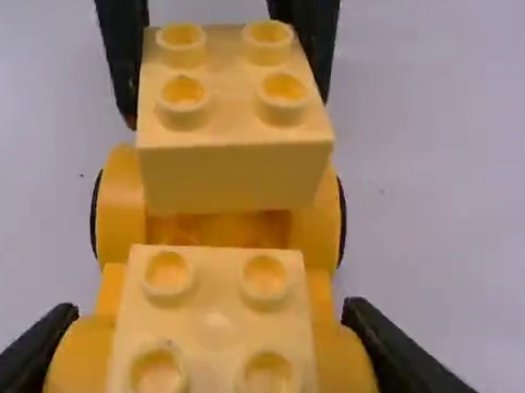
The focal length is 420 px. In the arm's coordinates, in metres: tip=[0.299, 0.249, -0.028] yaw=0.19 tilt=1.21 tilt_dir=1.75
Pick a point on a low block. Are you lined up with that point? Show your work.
Low block: pixel (210, 322)
Going straight down, the gripper lands at: (214, 325)
Gap right in the picture ≈ -0.001 m
Gap up in the picture ≈ -0.011 m
Picture right, in the arm's axes = (cos(yaw), sin(yaw)) = (cos(0.19), sin(0.19)) = (0.982, 0.189)
Picture up, in the arm's axes = (-sin(yaw), cos(yaw)) = (-0.189, 0.982)
Move = gap right · picture right + gap up · picture up = -0.001 · (0.982, 0.189) + (-0.011) · (-0.189, 0.982) = (0.001, -0.011) m
New position = tip + move = (0.299, 0.249) + (0.001, -0.011) = (0.300, 0.238) m
Length of the move = √(0.001² + (-0.011)²) = 0.011 m
Lined up (within 0.02 m)? 0.011 < 0.02, so yes
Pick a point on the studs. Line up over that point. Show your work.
Studs: pixel (184, 96)
Going straight down, the gripper lands at: (214, 325)
Gap right in the picture ≈ -0.006 m
Gap up in the picture ≈ 0.023 m
Picture right, in the arm's axes = (cos(yaw), sin(yaw)) = (cos(0.19), sin(0.19)) = (0.982, 0.189)
Picture up, in the arm's axes = (-sin(yaw), cos(yaw)) = (-0.189, 0.982)
Move = gap right · picture right + gap up · picture up = -0.006 · (0.982, 0.189) + 0.023 · (-0.189, 0.982) = (-0.010, 0.021) m
New position = tip + move = (0.299, 0.249) + (-0.010, 0.021) = (0.289, 0.270) m
Length of the move = √((-0.010)² + 0.021²) = 0.023 m
Lined up before the move (within 0.02 m)? 0.023 ≥ 0.02, so no
